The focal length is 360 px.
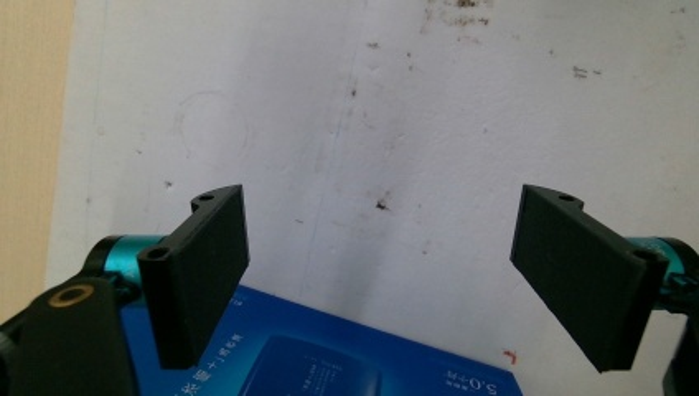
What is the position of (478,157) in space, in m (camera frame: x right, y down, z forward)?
(0.082, -0.026, 0.228)

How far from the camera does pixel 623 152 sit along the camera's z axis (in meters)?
0.217

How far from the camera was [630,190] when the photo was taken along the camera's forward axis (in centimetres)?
22.0

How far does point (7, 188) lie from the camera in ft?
0.961

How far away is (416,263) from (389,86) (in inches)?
4.65

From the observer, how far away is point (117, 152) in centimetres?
26.2

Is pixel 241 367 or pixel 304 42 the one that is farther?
pixel 304 42

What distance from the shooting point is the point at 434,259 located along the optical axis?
0.241 metres

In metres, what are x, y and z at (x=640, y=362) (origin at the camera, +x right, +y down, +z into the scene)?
(0.191, 0.108, 0.234)

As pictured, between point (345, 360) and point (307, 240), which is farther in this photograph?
point (307, 240)

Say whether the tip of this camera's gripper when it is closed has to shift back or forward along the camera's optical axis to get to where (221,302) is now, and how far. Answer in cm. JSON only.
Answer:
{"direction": "back", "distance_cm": 2.5}

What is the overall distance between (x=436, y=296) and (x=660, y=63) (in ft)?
0.637

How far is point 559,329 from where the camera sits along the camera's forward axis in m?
0.237

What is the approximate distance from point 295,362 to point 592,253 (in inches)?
6.43

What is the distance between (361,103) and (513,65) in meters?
0.096

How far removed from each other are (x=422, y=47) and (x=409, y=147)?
0.063 metres

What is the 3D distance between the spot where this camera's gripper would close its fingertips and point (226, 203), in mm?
47

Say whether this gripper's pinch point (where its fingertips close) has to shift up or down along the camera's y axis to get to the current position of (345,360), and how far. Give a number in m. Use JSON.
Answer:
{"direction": "down", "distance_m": 0.087}

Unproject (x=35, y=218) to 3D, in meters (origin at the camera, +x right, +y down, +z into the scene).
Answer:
(-0.259, 0.017, 0.292)

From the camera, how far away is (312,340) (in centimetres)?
22.1

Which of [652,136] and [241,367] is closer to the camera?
[241,367]

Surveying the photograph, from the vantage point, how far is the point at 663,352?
0.231m

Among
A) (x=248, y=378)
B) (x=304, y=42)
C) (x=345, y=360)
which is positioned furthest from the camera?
(x=304, y=42)

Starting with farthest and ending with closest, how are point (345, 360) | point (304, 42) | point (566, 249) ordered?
point (304, 42) → point (345, 360) → point (566, 249)

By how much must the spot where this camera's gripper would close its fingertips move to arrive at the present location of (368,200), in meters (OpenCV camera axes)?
(0.003, -0.006, 0.128)

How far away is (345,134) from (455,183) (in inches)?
3.12

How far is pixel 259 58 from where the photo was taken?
0.238m
